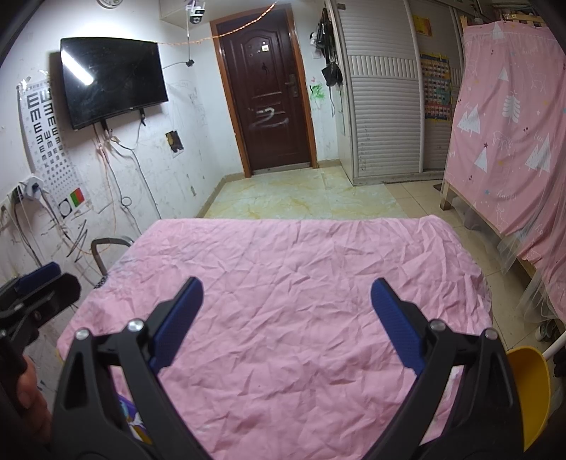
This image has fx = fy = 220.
i need the depth for pixel <425, 115>
A. 2.74 metres
B. 0.54 metres
C. 1.59 metres
D. 0.92 metres
Answer:
C
i need the depth for pixel <337, 357>
A. 0.16 metres
B. 0.04 metres
C. 0.08 metres
D. 0.31 metres
Answer:
A
i need the depth for pixel <209, 327>
A. 0.21 metres
B. 0.14 metres
Answer:
A
i need the depth for pixel <198, 115>
A. 2.08 metres
B. 4.02 metres
Answer:
A
i need the depth for pixel <212, 210>
A. 4.06 metres
B. 2.12 metres
Answer:
B
i need the depth for pixel <351, 403>
A. 0.06 metres
B. 0.12 metres
Answer:
B
